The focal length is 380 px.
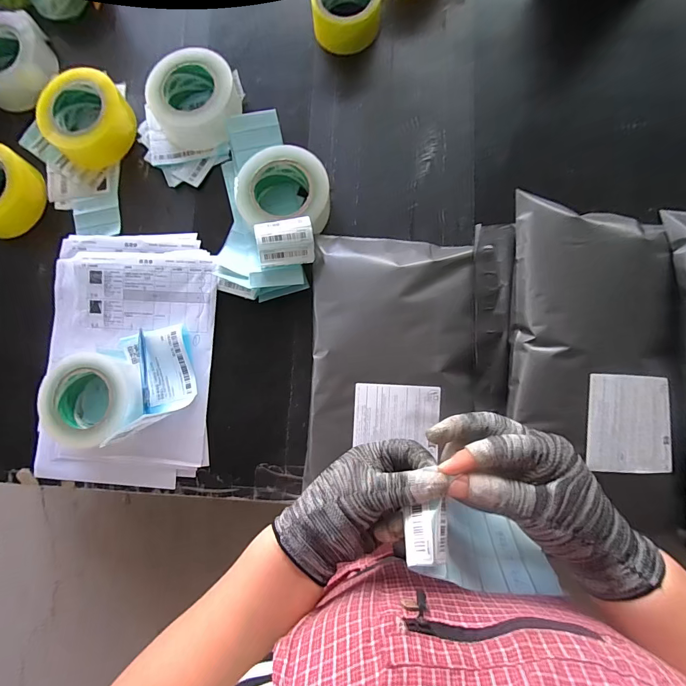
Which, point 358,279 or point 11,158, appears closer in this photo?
point 358,279

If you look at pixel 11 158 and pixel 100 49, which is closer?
pixel 11 158

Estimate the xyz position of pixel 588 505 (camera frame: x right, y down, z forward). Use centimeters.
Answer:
(16.7, 11.2, 26.0)

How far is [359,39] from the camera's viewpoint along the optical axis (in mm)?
585

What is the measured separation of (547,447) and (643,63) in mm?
650

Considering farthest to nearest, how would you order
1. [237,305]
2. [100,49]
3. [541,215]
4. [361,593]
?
[100,49] → [237,305] → [541,215] → [361,593]

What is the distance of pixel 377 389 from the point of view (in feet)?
1.491

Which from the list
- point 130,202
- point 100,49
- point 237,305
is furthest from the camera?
point 100,49

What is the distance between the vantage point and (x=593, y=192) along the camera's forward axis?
56.0cm

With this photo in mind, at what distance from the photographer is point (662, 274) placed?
46.0cm

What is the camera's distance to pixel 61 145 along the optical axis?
550 mm

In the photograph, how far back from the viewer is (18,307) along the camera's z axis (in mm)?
645

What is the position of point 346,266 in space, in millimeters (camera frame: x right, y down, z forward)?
(3, -94, 487)

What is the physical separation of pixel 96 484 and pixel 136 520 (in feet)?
3.511

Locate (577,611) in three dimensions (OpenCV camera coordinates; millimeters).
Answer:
(173, 199, 275)

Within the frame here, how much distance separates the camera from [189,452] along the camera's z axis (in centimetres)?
50.3

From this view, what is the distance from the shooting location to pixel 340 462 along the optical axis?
0.315m

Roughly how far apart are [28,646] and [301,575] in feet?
5.765

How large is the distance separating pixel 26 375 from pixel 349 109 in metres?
0.701

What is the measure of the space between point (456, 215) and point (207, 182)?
370mm

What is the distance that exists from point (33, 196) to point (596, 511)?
0.805 m

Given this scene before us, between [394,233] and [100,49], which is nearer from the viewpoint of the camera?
[394,233]

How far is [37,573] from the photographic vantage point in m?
1.423
